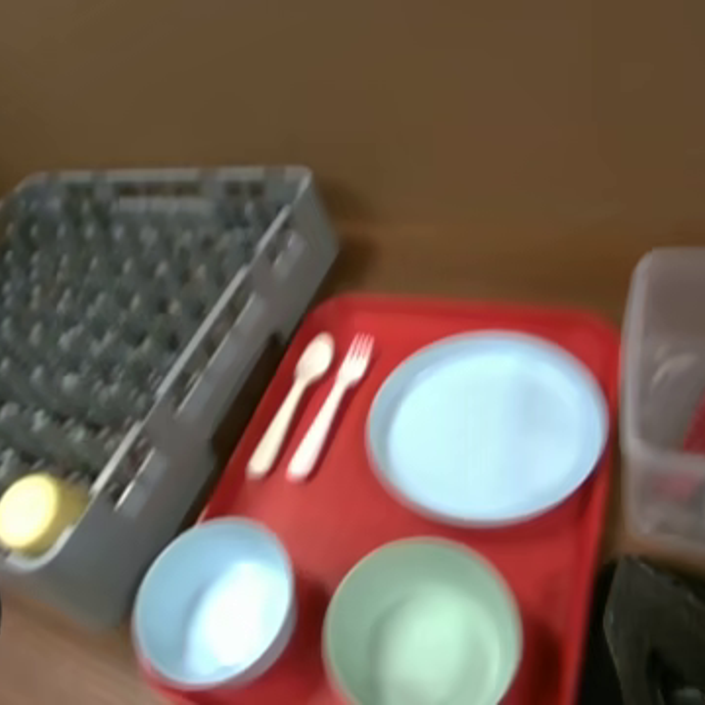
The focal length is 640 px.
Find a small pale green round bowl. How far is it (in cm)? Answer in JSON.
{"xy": [422, 617], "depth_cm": 42.7}
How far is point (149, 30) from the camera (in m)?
0.686
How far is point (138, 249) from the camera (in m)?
0.833
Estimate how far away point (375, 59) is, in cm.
61.1
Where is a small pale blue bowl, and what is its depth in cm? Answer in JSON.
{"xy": [214, 606], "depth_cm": 48.8}
